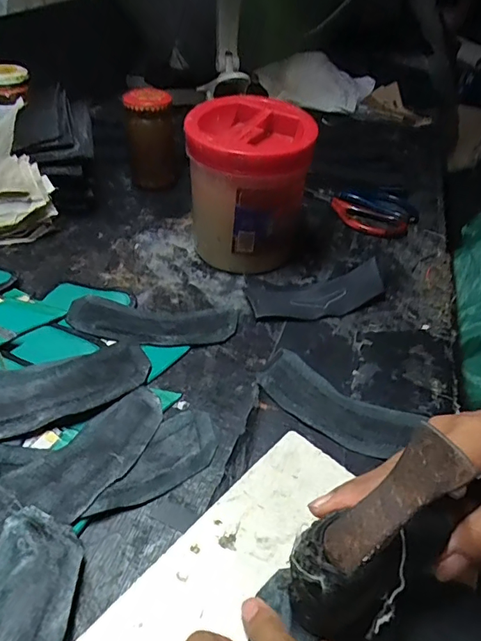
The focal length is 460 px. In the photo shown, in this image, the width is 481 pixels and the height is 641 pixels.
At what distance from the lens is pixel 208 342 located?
0.399 m

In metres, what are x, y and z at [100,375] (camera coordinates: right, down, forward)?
(-0.106, 0.042, 0.346)

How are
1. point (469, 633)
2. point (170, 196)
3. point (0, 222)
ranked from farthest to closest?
point (170, 196), point (0, 222), point (469, 633)

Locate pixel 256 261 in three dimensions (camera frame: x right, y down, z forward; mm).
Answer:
(17, -60, 469)

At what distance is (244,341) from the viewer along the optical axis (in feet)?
1.335

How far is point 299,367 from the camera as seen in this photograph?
0.382 m

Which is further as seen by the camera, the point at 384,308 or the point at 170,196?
the point at 170,196

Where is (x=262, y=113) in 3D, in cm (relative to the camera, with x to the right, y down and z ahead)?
(2.2, -20.2, 44.9)

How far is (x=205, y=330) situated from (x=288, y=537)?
0.651 feet

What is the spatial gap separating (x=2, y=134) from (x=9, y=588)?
488 millimetres

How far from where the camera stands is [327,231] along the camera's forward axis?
1.813 ft

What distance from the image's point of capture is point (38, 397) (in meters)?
0.318

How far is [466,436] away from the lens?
215 mm

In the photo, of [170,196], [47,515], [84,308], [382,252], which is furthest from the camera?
[170,196]

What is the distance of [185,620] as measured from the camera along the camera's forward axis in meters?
0.225

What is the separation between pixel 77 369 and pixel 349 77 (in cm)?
81.0

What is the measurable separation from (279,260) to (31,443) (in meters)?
0.293

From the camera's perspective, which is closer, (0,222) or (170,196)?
(0,222)

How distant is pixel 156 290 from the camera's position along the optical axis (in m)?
0.453

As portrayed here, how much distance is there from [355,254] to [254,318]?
0.535ft

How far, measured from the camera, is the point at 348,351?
0.402 m

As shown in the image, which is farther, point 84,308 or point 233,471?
point 84,308

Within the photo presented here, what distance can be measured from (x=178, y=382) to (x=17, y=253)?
9.84 inches
